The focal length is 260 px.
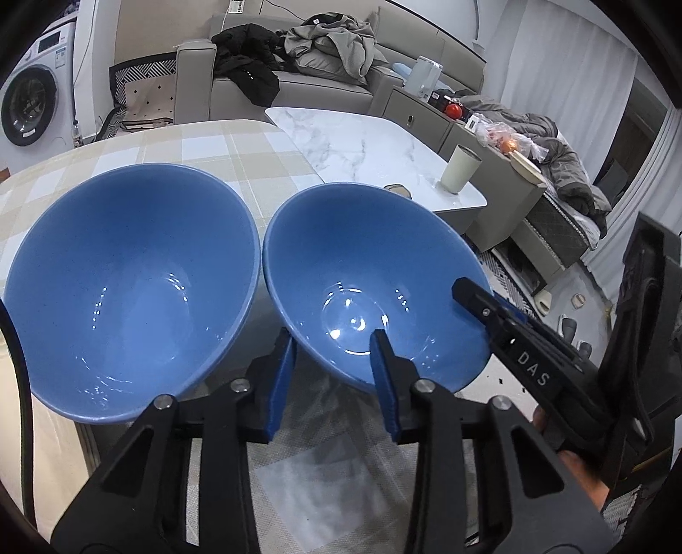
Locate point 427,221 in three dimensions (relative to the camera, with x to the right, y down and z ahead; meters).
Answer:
(0.092, -0.046, 0.227)

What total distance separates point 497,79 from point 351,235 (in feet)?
14.337

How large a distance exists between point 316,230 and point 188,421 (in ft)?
0.561

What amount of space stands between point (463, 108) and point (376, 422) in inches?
75.67

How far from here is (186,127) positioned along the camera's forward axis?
0.469m

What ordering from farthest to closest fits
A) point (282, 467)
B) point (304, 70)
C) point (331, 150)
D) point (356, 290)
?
point (304, 70), point (331, 150), point (356, 290), point (282, 467)

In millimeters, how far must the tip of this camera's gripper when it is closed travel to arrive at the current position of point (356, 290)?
109

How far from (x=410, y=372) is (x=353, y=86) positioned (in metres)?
2.440

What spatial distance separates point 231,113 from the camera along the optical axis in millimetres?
1581

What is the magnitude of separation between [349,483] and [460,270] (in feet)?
0.674

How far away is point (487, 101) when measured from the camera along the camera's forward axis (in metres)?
2.050

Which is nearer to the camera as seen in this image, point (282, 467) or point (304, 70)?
point (282, 467)

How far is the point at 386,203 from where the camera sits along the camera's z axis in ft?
0.749

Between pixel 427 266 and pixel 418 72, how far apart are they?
1.989 m

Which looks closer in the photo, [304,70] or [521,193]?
[521,193]

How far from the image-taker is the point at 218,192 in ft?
0.607

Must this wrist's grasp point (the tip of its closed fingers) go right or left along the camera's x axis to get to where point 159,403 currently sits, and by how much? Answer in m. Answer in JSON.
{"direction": "left", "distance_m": 0.058}

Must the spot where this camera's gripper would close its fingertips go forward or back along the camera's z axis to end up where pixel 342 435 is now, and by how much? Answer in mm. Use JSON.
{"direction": "forward", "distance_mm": 56}

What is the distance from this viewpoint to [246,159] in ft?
1.344

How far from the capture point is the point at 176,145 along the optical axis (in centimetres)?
40.8

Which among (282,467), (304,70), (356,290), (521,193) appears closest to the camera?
(282,467)

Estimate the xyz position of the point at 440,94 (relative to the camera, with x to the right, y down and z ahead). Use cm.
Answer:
(80.8, -126.5, 143.3)

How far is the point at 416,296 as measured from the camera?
0.747 ft

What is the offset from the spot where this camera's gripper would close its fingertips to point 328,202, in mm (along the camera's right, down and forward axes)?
(1, -91, 80)

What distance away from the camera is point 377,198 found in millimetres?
225

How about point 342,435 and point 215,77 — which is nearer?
point 342,435

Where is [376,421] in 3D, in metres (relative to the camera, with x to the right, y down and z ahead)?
(0.043, 0.133, 0.204)
